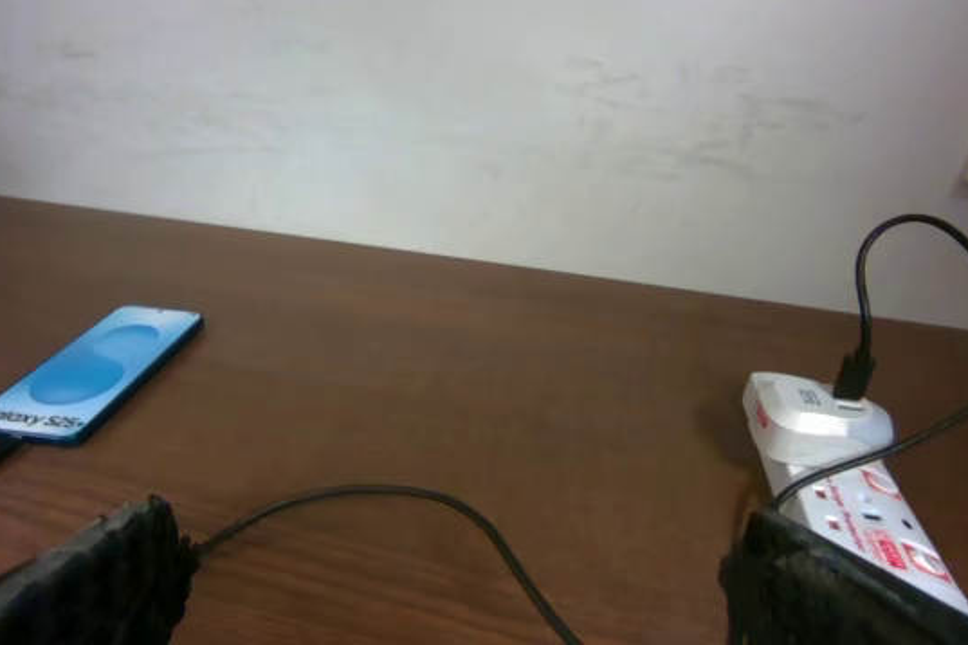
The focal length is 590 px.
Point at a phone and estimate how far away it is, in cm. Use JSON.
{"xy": [58, 404], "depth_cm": 36.6}
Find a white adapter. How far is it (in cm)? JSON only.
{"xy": [812, 429], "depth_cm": 32.8}
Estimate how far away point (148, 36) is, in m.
0.59
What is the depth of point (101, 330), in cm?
44.7
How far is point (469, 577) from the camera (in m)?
0.29
